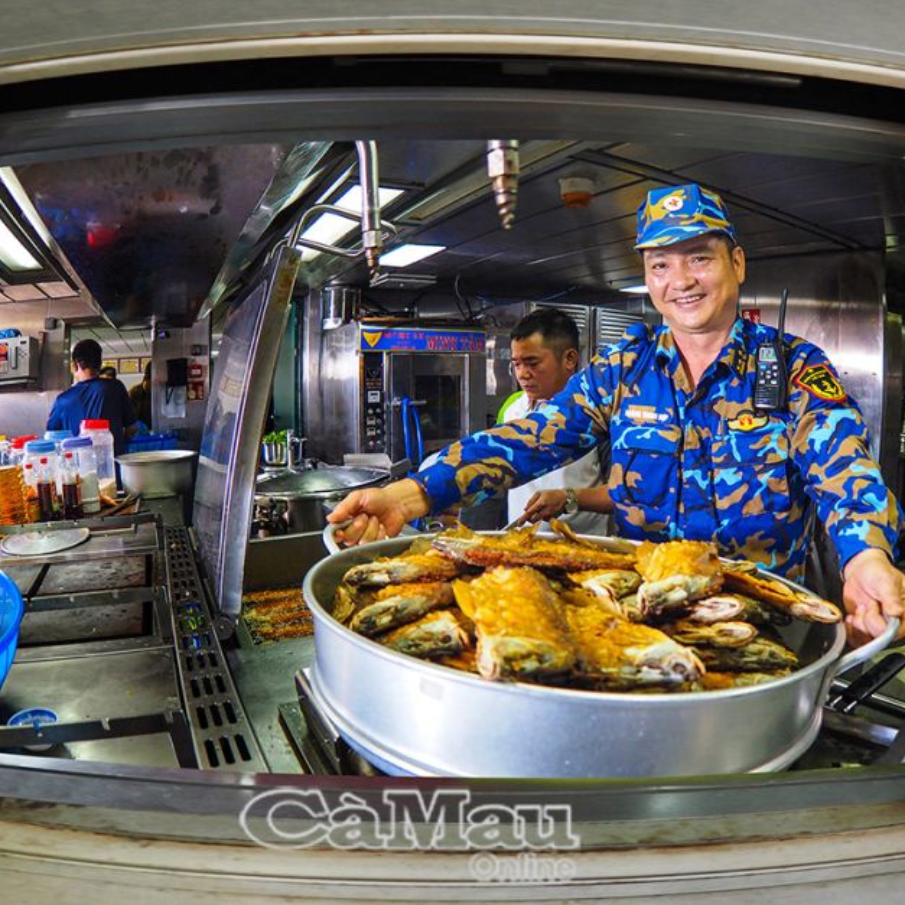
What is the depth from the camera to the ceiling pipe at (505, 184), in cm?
113.7
